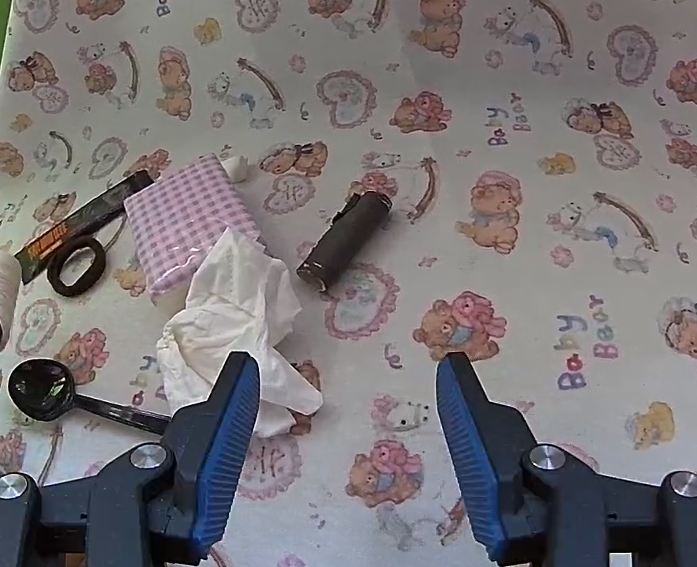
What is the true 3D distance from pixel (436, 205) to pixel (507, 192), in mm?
Approximately 33 mm
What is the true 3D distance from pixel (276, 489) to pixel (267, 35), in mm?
Approximately 222 mm
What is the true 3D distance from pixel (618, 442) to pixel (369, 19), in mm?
Approximately 222 mm
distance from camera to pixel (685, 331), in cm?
Approximately 15.1 cm
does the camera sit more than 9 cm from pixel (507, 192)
Yes
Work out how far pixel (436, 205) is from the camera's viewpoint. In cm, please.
Approximately 21.2 cm
